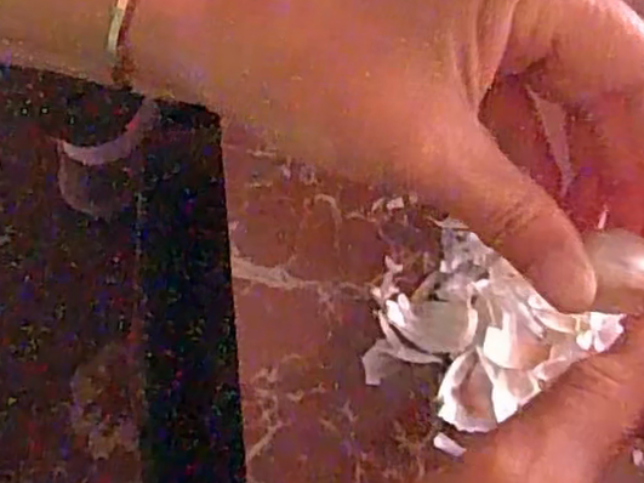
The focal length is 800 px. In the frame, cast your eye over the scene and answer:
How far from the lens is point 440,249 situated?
296 mm

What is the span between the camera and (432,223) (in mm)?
298

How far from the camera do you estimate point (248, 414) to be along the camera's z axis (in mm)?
283

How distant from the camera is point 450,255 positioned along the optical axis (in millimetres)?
294

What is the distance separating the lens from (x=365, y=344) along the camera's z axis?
0.29 meters

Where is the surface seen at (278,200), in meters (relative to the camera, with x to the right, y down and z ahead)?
(-0.016, -0.015, 0.297)

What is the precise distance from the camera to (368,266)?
11.54 inches

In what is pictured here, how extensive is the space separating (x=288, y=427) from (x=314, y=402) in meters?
0.01

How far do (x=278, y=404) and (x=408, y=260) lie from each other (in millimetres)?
69

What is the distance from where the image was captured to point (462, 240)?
29.5cm

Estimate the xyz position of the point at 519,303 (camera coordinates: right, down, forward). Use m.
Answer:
(0.068, 0.021, 0.282)

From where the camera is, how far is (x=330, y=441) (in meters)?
0.28

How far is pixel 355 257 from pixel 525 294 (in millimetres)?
60

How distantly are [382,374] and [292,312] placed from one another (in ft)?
0.12

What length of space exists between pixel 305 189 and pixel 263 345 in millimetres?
58

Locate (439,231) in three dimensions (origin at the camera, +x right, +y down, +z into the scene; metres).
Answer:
(0.043, -0.004, 0.297)

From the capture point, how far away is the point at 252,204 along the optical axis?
29.7 centimetres
